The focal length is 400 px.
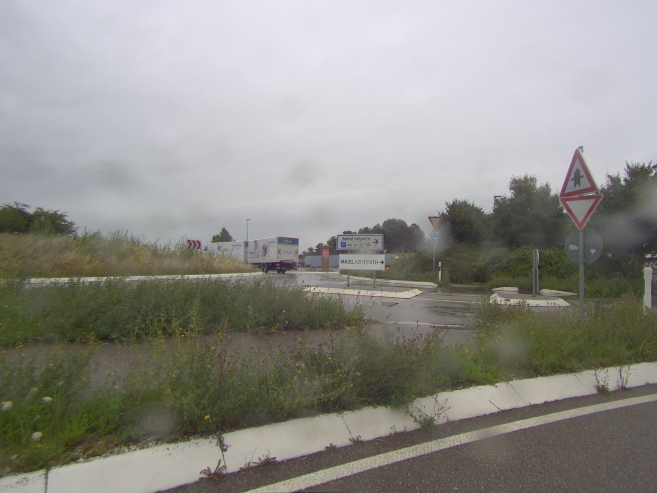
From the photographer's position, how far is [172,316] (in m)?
6.22

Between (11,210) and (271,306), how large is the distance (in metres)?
33.0

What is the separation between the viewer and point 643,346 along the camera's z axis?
6.17 meters

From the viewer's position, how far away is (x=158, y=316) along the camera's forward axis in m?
6.33

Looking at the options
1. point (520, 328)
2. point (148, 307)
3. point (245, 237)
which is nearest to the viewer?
point (520, 328)

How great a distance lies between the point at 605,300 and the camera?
654 centimetres

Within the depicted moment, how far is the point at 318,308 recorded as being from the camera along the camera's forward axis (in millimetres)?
7282

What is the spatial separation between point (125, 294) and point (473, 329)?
570cm

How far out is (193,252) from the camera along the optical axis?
25910 mm

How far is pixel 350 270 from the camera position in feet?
102

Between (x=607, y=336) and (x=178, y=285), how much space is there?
22.2ft

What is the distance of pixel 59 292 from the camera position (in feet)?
19.9

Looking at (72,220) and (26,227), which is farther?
(72,220)

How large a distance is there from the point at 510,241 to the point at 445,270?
14.5 feet

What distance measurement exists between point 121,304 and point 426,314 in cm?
664

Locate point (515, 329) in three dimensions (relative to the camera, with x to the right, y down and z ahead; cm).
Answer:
(230, 98, 508)

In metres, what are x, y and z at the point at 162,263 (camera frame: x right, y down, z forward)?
(-9.09, 0.90, 21.74)

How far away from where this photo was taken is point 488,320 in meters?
6.57

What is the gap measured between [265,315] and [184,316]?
1.34m

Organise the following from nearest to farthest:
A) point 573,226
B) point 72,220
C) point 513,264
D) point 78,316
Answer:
1. point 78,316
2. point 573,226
3. point 513,264
4. point 72,220

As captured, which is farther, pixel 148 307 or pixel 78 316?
pixel 148 307

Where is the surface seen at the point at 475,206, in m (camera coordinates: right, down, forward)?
(15.14, -3.99, 42.59)

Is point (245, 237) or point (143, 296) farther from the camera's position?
point (245, 237)
